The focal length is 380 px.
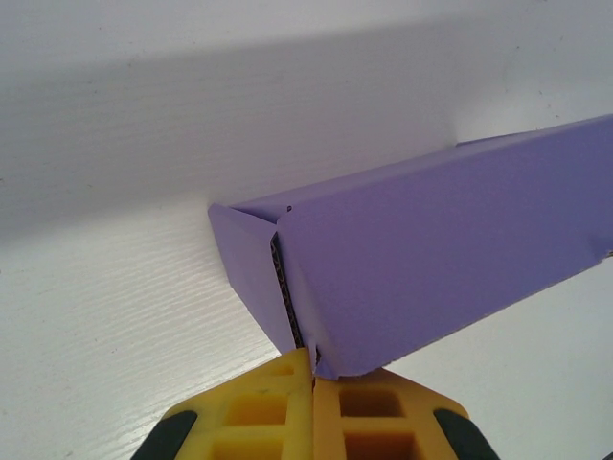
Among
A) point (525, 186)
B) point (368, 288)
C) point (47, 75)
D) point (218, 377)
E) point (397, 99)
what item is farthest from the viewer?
point (397, 99)

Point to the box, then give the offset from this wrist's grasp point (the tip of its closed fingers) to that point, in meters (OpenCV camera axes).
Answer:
(442, 250), offset (0.030, -0.030, -0.006)

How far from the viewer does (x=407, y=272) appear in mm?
83

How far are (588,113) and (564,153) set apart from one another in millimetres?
218

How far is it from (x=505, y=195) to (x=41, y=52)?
0.18 meters

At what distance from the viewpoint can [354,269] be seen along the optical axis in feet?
0.26

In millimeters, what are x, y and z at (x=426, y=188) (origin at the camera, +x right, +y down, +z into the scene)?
(31, -10, 93)

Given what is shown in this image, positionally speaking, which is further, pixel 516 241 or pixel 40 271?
pixel 40 271

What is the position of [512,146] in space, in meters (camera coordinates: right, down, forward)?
(0.059, -0.023, 0.104)

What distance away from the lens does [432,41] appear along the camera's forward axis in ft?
0.72

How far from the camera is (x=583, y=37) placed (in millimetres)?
263

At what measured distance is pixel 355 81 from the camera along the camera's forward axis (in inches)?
7.96

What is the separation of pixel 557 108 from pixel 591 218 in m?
0.20

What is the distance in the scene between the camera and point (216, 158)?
17.8 centimetres

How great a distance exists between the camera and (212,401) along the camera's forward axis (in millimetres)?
67

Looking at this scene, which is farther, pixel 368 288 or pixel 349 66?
pixel 349 66

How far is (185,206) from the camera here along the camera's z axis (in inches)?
6.86

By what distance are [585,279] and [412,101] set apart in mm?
191
